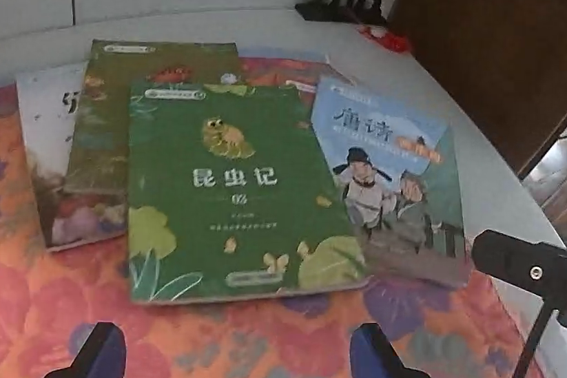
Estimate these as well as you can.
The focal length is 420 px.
**Question:** Tell me how wide the green book at x=236, y=210 is. (Unit: millimetres) No need to be exact.
**Answer:** 164

**Question:** Of the two, the green book at x=236, y=210 and the blue picture book at x=389, y=157, which is closest to the camera?
**Answer:** green book

